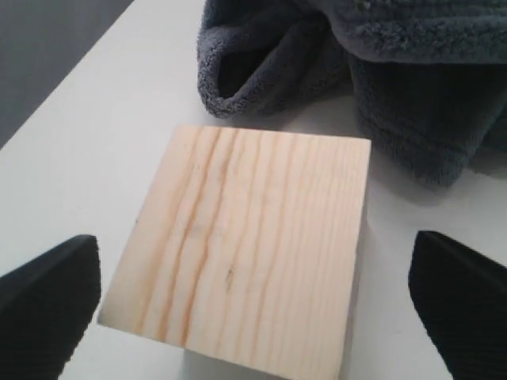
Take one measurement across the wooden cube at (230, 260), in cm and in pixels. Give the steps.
Physical size ~ 8.0 cm
Edge pixels: (217, 359), (249, 129)
Size in the image = sqrt((249 - 217)**2 + (359 - 129)**2) = 232 px
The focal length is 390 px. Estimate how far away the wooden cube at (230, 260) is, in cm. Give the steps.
Depth = focal length * physical size / size in the image = 390 * 8.0 / 232 = 13.4 cm
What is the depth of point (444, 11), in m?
0.145
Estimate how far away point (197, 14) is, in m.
0.335
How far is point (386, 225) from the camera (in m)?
0.205
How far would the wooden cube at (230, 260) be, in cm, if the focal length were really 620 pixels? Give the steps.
Depth = focal length * physical size / size in the image = 620 * 8.0 / 232 = 21.4 cm
